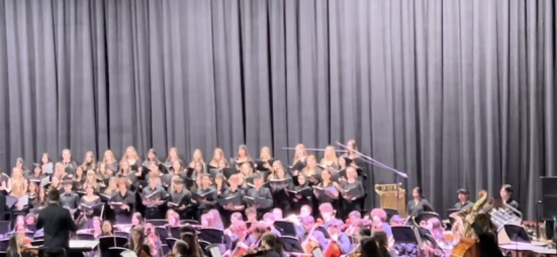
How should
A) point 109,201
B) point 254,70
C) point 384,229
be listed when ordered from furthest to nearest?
1. point 254,70
2. point 109,201
3. point 384,229

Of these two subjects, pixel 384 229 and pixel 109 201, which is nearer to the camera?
pixel 384 229

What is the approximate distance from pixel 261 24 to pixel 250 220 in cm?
451

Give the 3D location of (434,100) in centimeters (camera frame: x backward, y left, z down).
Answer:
(-1448, -231, -42)

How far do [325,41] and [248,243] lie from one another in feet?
17.0

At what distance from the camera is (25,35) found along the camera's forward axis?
15.7m

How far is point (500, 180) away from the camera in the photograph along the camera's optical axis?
14.2 meters

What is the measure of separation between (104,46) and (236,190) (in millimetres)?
4023

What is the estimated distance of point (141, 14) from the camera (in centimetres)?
1527

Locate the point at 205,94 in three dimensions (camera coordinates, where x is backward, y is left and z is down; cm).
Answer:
(-1525, 116, -54)

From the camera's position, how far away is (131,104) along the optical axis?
50.5ft

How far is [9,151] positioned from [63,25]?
7.47ft

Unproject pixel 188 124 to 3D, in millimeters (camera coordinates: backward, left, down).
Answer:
(-15333, 1446, -57)

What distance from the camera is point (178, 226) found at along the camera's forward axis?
11.6m

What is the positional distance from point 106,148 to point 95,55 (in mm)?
1537

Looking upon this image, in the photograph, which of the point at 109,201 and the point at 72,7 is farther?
the point at 72,7

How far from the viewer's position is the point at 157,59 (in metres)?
15.3

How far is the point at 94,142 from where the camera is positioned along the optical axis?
15.6 meters

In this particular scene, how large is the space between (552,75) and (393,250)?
401 centimetres

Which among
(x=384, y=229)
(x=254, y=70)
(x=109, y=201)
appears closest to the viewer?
(x=384, y=229)

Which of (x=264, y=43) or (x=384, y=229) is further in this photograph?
(x=264, y=43)

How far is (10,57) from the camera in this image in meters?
15.8

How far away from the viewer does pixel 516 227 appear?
10010mm
